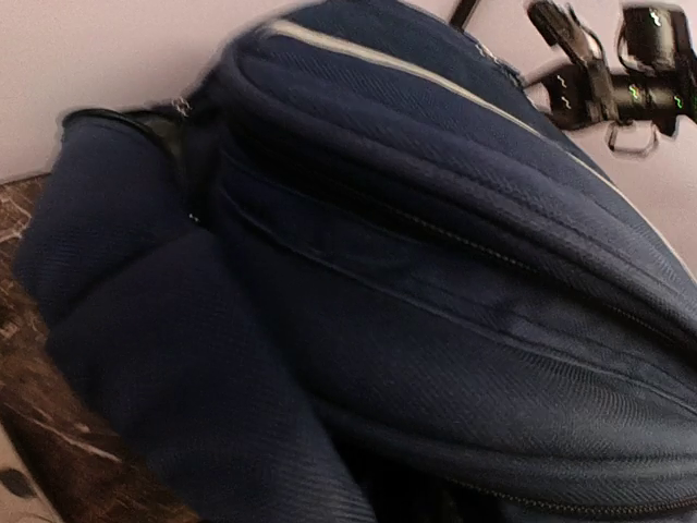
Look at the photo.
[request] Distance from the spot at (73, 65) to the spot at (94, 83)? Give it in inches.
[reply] 1.6
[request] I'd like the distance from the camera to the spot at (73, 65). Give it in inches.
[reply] 13.2
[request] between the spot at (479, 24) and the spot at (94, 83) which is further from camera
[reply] spot at (479, 24)
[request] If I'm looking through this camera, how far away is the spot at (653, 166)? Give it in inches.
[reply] 20.0
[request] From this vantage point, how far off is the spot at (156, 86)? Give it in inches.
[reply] 17.3
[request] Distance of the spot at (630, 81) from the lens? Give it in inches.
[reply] 10.2
